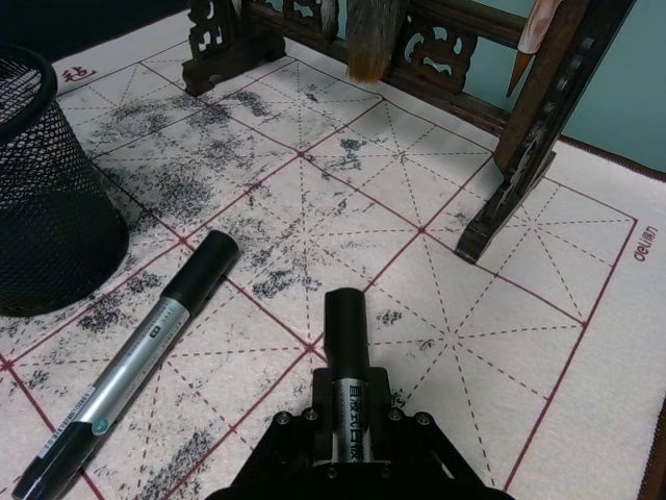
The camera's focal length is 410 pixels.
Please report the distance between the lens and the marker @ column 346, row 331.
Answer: ~16.8 centimetres
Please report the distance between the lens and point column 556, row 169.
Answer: ~29.0 centimetres
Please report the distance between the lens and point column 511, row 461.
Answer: ~17.2 centimetres
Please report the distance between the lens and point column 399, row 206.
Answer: ~26.3 centimetres
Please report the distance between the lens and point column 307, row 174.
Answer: ~27.9 centimetres
